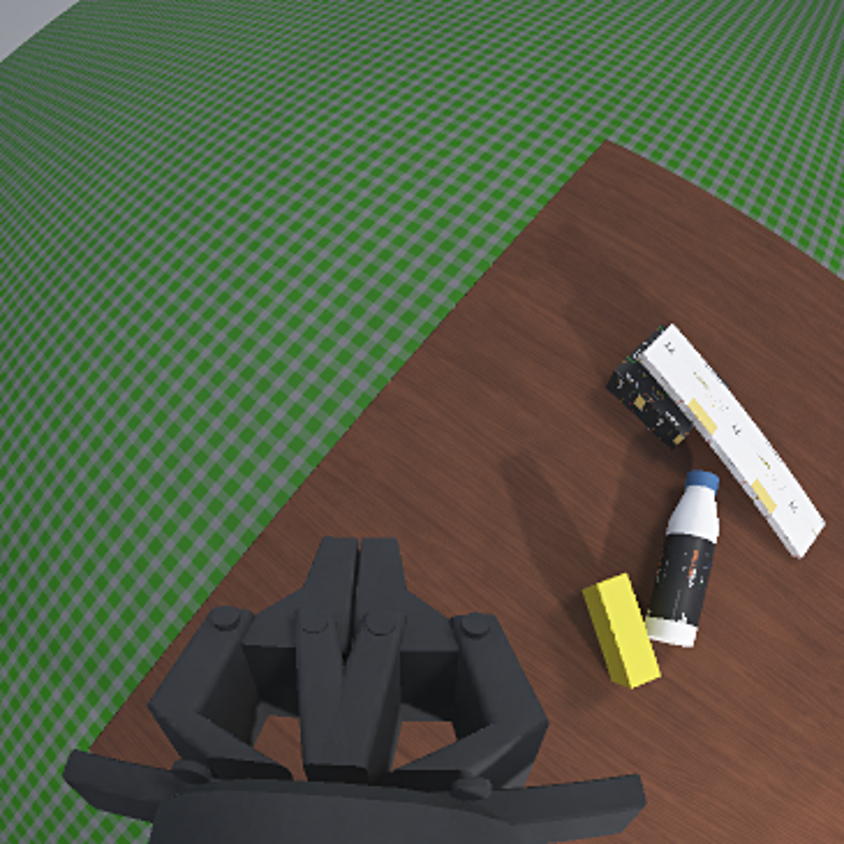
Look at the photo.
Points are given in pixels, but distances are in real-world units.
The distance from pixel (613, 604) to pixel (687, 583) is 7.1 cm.
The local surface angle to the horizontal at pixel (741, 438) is 13°.
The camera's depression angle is 68°.
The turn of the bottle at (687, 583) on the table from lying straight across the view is 71°.
